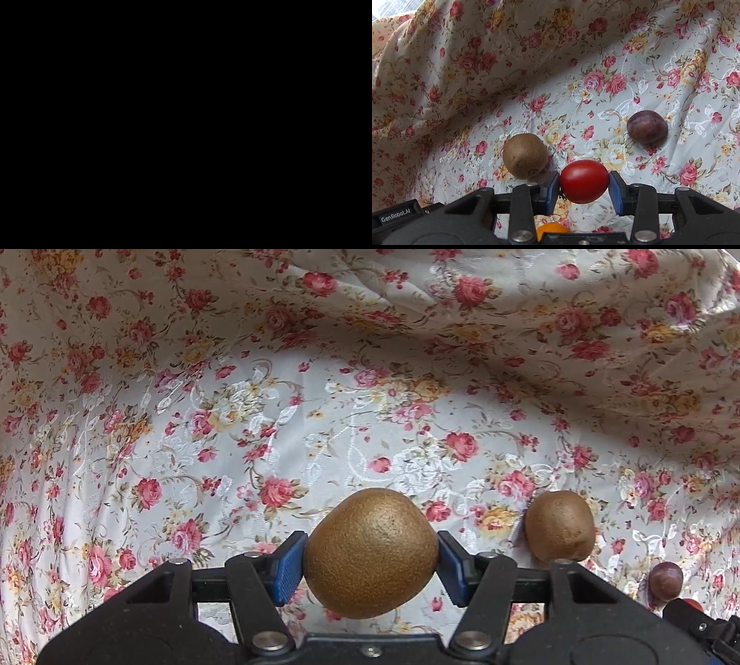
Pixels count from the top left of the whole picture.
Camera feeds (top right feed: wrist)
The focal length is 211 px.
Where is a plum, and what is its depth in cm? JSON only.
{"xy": [647, 127], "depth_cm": 19.8}
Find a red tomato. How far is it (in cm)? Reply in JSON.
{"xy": [584, 181], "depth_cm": 12.2}
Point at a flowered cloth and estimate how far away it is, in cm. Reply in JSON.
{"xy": [495, 52], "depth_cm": 24.3}
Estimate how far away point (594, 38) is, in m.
0.264
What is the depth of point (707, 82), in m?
0.221
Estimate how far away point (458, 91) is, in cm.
28.0
